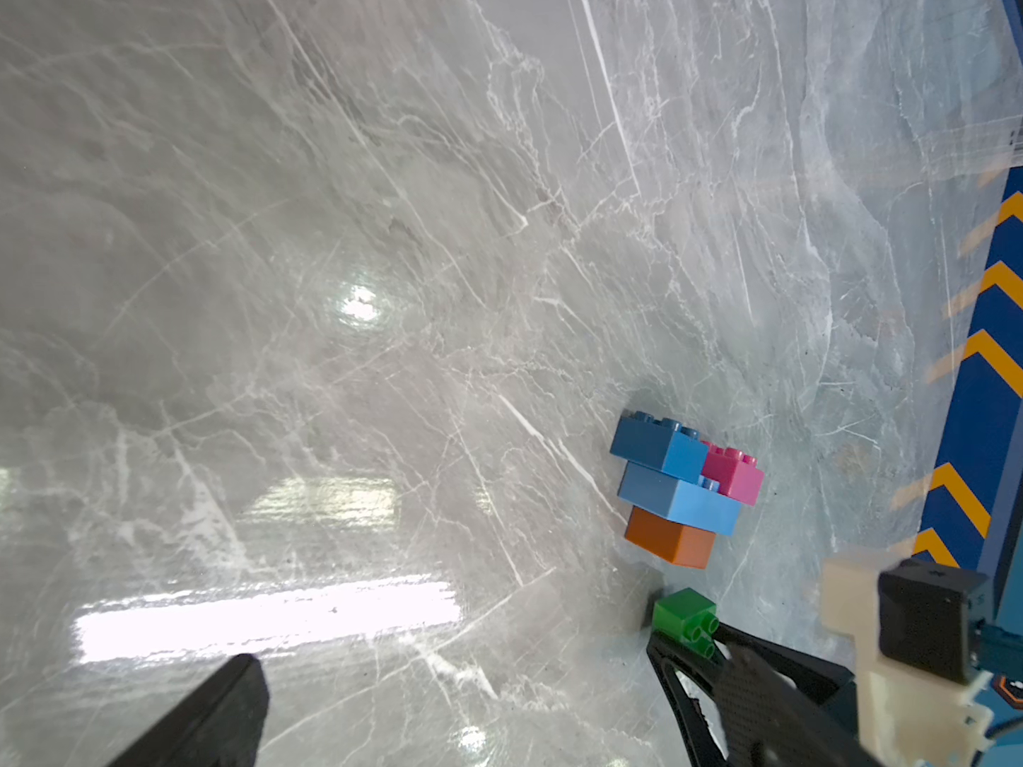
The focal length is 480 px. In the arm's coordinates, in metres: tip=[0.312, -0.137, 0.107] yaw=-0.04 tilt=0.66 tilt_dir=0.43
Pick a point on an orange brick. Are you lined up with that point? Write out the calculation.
Orange brick: at (682, 544)
Spot straight below the gripper: (347, 518)
Offset right in the picture ≈ 0.156 m
Offset up in the picture ≈ -0.040 m
Picture right, in the arm's axes = (cos(yaw), sin(yaw)) = (cos(-0.04), sin(-0.04)) = (0.999, -0.040)
Picture up, in the arm's axes = (-sin(yaw), cos(yaw)) = (0.040, 0.999)
Move = offset right * picture right + offset up * picture up = 0.156 * (0.999, -0.040) + (-0.040) * (0.040, 0.999) = (0.154, -0.046) m
New position = tip + move = (0.312, -0.137) + (0.154, -0.046) = (0.466, -0.183) m
Distance to move = sqrt(0.154^2 + (-0.046)^2) = 0.161 m
Lined up (within 0.02 m)? 0.161 >= 0.02, so no
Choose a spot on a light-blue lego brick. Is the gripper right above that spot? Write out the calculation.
Light-blue lego brick: at (677, 500)
Spot straight below the gripper: (347, 518)
Offset right in the picture ≈ 0.148 m
Offset up in the picture ≈ -0.016 m, after correcting for the viewing angle (in raw pixels, the point is above the landing spot)
Picture right, in the arm's axes = (cos(yaw), sin(yaw)) = (cos(-0.04), sin(-0.04)) = (0.999, -0.040)
Picture up, in the arm's axes = (-sin(yaw), cos(yaw)) = (0.040, 0.999)
Move = offset right * picture right + offset up * picture up = 0.148 * (0.999, -0.040) + (-0.016) * (0.040, 0.999) = (0.147, -0.022) m
New position = tip + move = (0.312, -0.137) + (0.147, -0.022) = (0.459, -0.159) m
Distance to move = sqrt(0.147^2 + (-0.022)^2) = 0.149 m
Lined up (within 0.02 m)? 0.149 >= 0.02, so no
